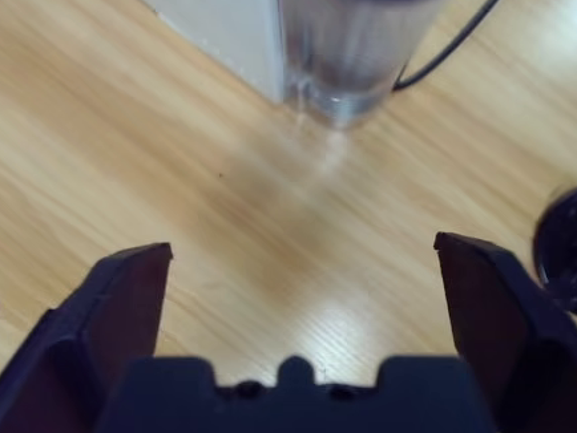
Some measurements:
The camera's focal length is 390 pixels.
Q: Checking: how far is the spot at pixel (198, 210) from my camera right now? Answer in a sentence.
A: The distance from the camera to the spot at pixel (198, 210) comes out to 12.9 in.
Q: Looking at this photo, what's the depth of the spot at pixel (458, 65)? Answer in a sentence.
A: The camera sees the spot at pixel (458, 65) at a depth of 13.4 in.
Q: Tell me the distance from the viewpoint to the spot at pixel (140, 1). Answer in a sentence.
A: Measured from the camera, the spot at pixel (140, 1) is 13.8 in away.
